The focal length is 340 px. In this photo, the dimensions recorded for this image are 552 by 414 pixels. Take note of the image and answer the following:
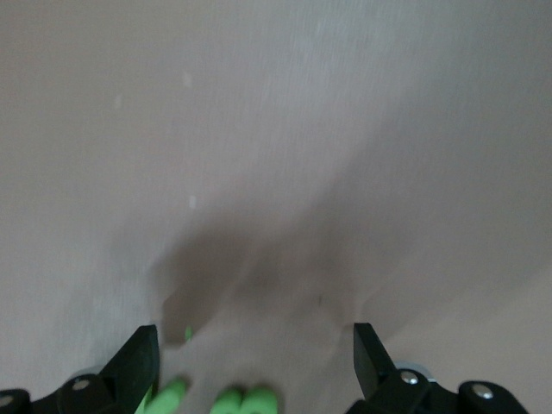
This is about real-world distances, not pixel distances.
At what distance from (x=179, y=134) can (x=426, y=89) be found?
0.107 metres

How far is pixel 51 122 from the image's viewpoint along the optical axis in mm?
145

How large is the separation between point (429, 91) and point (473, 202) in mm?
51

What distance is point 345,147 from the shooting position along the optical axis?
0.470 ft

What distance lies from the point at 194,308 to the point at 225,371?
0.034 meters

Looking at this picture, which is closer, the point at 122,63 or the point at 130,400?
the point at 130,400

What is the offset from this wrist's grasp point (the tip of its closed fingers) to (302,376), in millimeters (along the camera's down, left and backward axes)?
(19, -22, 8)

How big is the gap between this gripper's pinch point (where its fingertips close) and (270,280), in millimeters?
31

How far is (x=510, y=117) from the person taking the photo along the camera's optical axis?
5.51 inches

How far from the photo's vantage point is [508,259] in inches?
5.80

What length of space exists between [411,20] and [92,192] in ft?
0.510

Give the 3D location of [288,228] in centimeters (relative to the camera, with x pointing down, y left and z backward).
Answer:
(0.9, -0.5, -14.8)

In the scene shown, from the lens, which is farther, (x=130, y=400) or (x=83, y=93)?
(x=83, y=93)

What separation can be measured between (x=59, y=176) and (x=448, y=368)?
0.198 metres

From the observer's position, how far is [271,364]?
0.156 meters

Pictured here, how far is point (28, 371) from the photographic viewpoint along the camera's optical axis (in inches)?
6.27

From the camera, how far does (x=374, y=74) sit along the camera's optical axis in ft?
0.457

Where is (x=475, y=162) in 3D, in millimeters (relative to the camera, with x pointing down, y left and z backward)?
(-20, -85, -143)

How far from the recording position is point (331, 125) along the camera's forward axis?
0.467 ft

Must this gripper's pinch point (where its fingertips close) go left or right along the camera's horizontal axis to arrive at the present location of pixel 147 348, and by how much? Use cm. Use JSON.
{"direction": "left", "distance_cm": 4.3}

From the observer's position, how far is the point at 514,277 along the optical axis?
0.486ft

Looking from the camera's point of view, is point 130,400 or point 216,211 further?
point 216,211

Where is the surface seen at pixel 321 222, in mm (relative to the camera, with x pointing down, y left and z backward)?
(6, -19, -147)

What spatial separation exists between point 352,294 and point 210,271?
65 mm

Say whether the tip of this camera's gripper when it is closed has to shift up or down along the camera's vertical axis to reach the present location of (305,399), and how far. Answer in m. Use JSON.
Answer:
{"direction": "down", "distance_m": 0.031}
